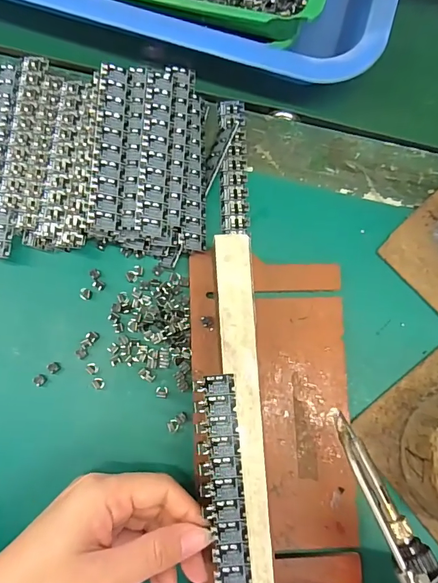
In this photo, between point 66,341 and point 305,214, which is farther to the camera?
point 305,214

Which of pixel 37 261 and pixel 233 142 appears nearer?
pixel 37 261

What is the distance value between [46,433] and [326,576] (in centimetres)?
19.0

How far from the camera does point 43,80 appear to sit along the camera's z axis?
27.8 centimetres

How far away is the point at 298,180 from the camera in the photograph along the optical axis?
0.301 metres

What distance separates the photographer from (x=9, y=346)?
0.254 metres

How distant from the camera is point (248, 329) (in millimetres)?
233

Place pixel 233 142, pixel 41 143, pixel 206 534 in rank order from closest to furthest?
pixel 206 534 < pixel 41 143 < pixel 233 142

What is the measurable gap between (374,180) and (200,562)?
27.1 centimetres

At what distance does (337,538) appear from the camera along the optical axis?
0.243 m

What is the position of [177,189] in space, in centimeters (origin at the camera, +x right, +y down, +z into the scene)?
(-2.7, -6.3, 25.9)

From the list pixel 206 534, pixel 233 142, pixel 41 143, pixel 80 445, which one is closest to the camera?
pixel 206 534

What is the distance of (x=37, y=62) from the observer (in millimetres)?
278

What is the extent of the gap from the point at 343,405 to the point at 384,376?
36mm

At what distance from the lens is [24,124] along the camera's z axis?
0.887 feet

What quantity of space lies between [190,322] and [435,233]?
0.179 metres

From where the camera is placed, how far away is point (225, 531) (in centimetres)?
20.8

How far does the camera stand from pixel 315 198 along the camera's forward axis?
298 mm

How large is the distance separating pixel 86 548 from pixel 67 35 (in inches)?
13.80

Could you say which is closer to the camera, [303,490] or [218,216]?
[303,490]

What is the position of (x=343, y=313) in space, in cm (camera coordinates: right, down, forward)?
(8.1, 1.5, 27.6)

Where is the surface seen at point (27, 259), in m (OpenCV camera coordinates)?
(-0.130, -0.021, 0.269)

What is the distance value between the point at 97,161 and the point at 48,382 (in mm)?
141
